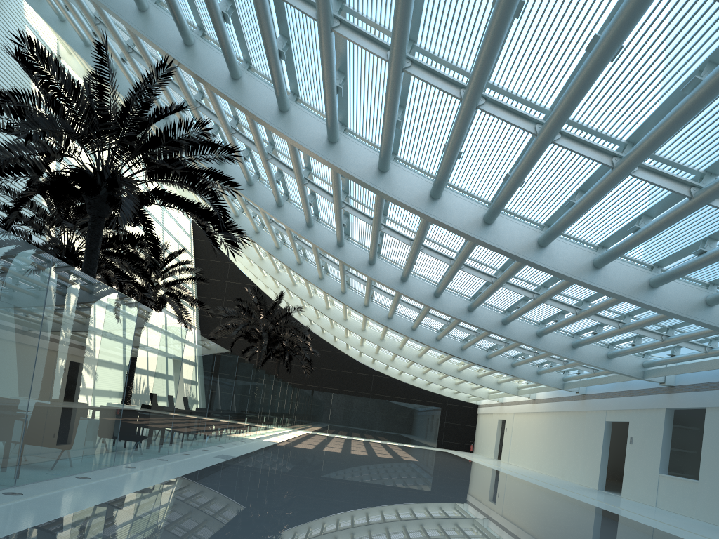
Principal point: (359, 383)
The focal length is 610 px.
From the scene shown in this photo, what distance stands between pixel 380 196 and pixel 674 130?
5.10 m

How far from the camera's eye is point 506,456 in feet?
105

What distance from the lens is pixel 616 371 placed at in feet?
52.4

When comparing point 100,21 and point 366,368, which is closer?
point 100,21

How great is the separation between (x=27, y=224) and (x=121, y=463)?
368 inches

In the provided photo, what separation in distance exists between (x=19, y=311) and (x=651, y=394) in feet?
52.3

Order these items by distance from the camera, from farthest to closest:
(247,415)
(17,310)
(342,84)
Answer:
(247,415) > (342,84) > (17,310)

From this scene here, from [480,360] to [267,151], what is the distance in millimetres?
11710

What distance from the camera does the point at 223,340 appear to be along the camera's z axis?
1607 inches

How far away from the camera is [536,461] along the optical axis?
26.8 meters

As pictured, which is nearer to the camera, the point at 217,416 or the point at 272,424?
the point at 217,416

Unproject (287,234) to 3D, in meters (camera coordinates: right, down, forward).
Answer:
(-2.20, -4.55, 18.75)

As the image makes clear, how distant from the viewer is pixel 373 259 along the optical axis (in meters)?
15.5

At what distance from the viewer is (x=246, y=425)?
2148 cm

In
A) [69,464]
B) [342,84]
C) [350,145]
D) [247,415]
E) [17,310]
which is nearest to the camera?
[17,310]

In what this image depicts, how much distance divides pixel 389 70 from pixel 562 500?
11053 millimetres

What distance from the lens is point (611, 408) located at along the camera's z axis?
64.3ft

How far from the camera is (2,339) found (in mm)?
6237

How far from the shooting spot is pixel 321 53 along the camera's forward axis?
7589 mm

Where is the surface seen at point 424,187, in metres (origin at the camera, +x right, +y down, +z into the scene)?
(1.06, -3.19, 9.97)

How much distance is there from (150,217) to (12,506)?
94.8 feet

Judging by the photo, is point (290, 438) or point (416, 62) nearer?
point (416, 62)

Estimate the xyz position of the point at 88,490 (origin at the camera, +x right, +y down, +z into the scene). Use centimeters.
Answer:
(-327, 130, 738)
